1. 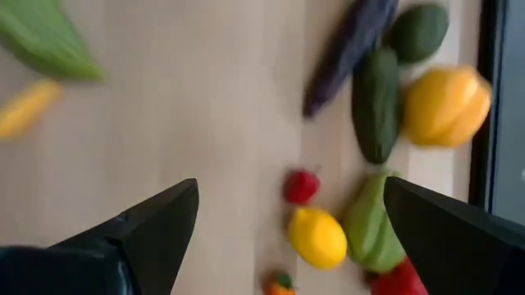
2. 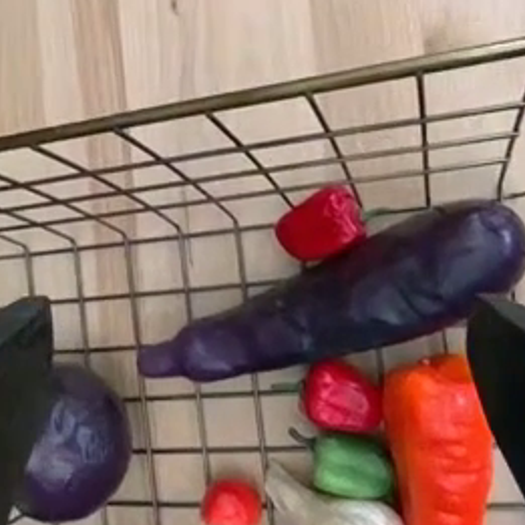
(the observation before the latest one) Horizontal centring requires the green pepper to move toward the left.
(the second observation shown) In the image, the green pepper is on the right.
